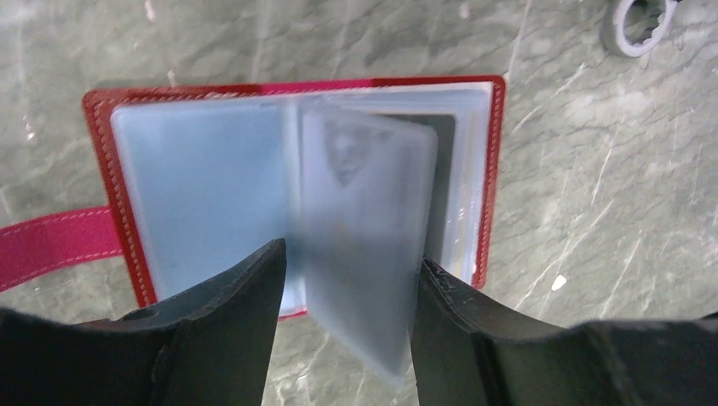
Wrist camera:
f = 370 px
In this image, the depth of the point at (120, 128) is roughly 121 mm.
The point at (427, 51) and the point at (68, 319) sit about 184 mm from each other.
Of the point at (205, 118) and the point at (427, 51), the one sitting further away is the point at (427, 51).
Seen from the camera, the point at (262, 103) lies at a depth of 130 mm.
